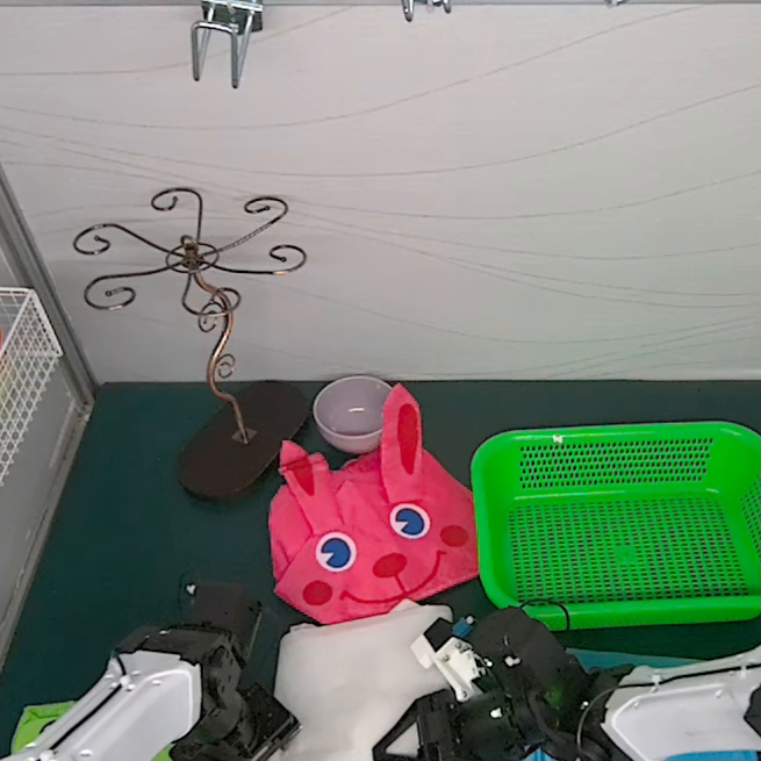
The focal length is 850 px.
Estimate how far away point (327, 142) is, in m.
0.982
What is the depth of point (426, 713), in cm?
79.3
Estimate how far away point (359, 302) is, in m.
1.177
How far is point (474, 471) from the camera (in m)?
1.021
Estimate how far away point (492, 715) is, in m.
0.778
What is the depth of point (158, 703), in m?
0.581
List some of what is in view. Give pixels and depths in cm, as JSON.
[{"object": "pink bunny raincoat", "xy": [358, 529], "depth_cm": 105.4}, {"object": "green plastic basket", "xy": [640, 519], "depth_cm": 108.8}, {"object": "brown metal jewelry stand", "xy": [253, 425], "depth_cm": 116.3}, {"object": "small purple bowl", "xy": [347, 403], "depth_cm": 114.5}]
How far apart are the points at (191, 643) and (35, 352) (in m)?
0.332
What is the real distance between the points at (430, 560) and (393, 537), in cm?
5.9
